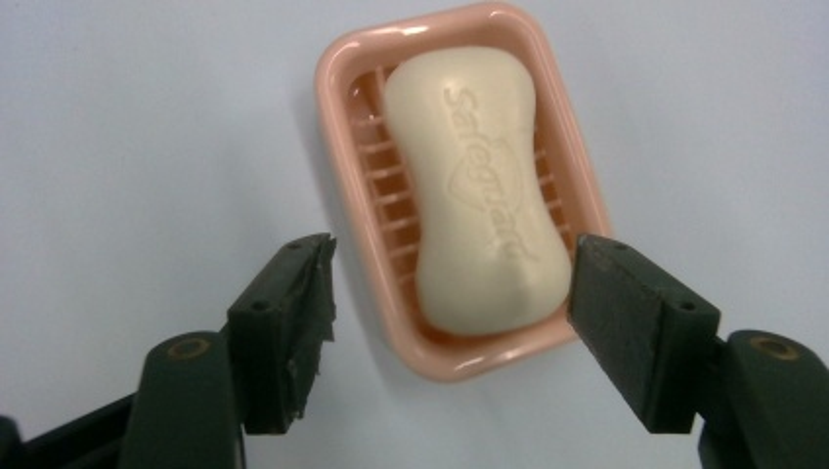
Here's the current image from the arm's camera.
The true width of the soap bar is 4.0 cm.
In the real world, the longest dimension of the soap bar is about 9.3 cm.
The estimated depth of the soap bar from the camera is 13.2 cm.
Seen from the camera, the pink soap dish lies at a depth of 14.8 cm.
